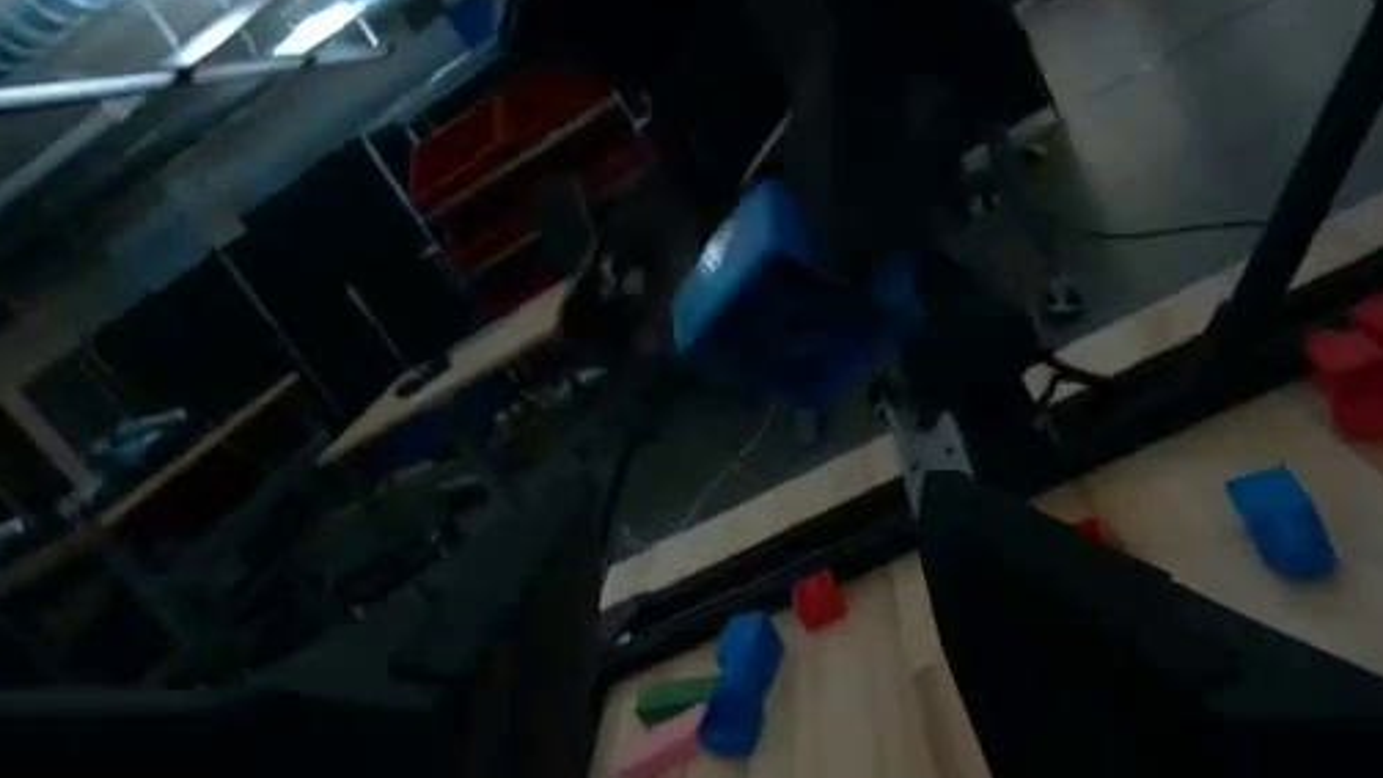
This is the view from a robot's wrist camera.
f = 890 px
Input: Give me the longest visible dimension of the small blue block located at (1266,496). Use cm. No need to be exact.
Output: 6 cm
Input: Could you estimate how far the red block located at (820,608) is from the camera, in cm? No need to be exact.
Output: 63 cm
Input: How distant is the red block located at (820,608) from the small blue block located at (1266,496), in cm? No need to be exact.
Output: 29 cm
Input: distance camera the small blue block located at (1266,496)
Use cm. No need to be exact.
Output: 46 cm
